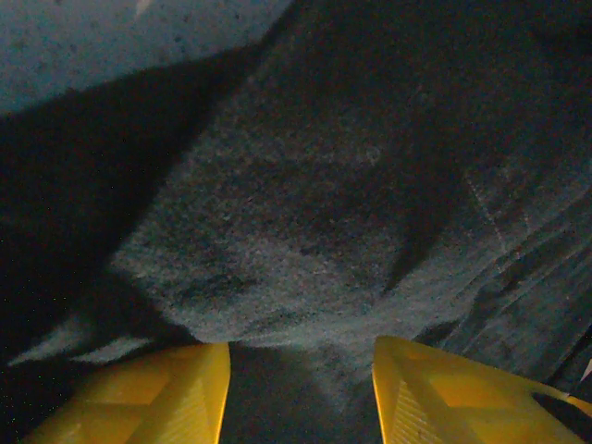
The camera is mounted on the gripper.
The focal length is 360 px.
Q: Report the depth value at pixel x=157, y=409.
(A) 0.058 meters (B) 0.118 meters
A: A
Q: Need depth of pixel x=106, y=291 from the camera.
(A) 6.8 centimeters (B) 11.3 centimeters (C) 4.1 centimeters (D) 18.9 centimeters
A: A
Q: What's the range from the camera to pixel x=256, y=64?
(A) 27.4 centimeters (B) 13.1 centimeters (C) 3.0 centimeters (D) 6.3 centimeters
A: D
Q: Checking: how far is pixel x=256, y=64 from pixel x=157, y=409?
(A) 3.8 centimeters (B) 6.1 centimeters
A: B
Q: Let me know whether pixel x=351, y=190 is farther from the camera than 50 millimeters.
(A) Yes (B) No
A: A
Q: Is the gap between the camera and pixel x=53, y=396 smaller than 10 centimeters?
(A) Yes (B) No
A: A
